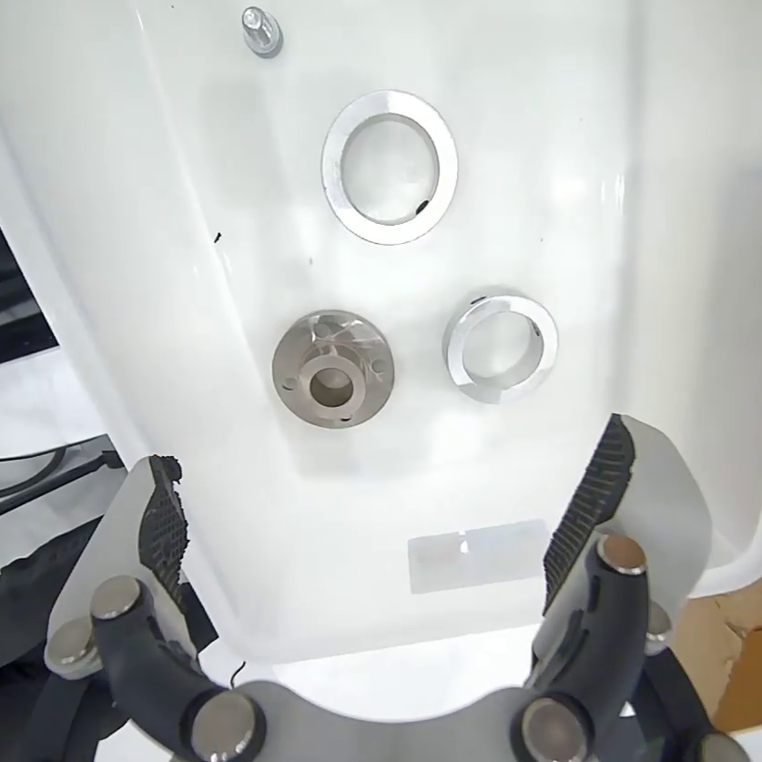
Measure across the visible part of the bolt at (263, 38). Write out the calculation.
Actual size: about 1.6 cm
Opposite edges: (258, 8), (267, 58)
Size in the image = sqrt((267 - 258)^2 + (58 - 8)^2) = 51 px
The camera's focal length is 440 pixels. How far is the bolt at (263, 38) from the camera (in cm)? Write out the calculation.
Distance from the camera = focal length * actual size / size in the image = 440 * 1.6 / 51 = 13.8 cm
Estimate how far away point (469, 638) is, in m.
0.32
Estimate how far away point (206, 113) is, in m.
0.16
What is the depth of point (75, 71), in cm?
14.8
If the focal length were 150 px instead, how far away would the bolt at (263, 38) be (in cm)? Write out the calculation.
Distance from the camera = focal length * actual size / size in the image = 150 * 1.6 / 51 = 4.7 cm
